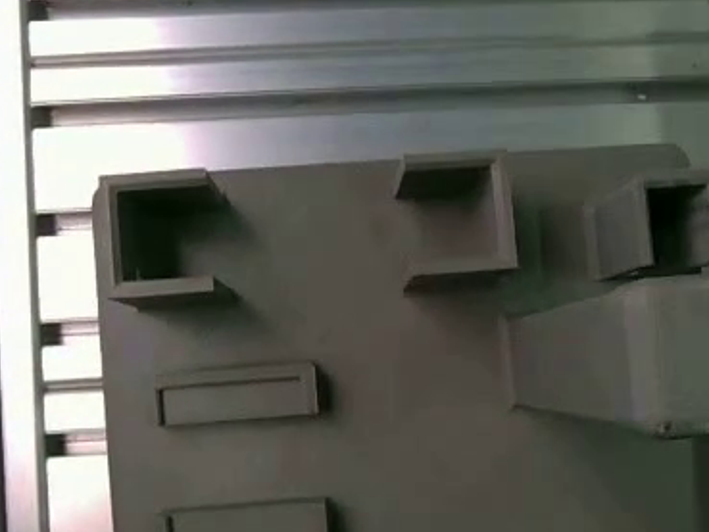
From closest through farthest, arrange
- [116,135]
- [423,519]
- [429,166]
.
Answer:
[429,166], [423,519], [116,135]

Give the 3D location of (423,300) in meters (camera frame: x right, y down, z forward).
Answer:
(0.025, 0.013, 0.270)

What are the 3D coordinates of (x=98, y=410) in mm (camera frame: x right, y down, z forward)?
(-91, 51, 269)

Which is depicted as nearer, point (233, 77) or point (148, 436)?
point (148, 436)

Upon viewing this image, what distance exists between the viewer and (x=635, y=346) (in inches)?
5.33

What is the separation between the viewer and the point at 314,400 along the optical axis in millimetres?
253

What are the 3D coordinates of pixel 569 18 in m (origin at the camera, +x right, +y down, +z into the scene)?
(0.081, -0.092, 0.293)

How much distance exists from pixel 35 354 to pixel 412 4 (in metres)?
0.188

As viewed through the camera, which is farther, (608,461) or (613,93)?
(613,93)

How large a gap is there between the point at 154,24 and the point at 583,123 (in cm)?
16.2

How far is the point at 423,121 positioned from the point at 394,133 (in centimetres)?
1.2

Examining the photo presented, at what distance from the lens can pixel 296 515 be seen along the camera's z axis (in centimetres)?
25.1

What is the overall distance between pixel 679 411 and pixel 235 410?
0.522 ft

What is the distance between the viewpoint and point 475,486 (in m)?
0.263

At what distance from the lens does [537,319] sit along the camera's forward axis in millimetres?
224

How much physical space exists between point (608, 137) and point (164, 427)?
192mm

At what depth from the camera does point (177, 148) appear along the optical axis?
28.2 cm

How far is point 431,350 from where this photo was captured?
26.8 cm

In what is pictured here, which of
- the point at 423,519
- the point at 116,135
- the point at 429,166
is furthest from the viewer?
the point at 116,135

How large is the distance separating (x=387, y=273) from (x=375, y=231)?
1.6 cm

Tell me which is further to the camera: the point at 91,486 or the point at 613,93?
the point at 613,93

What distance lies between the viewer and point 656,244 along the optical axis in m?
0.270

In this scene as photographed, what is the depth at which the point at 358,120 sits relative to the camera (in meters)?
0.284
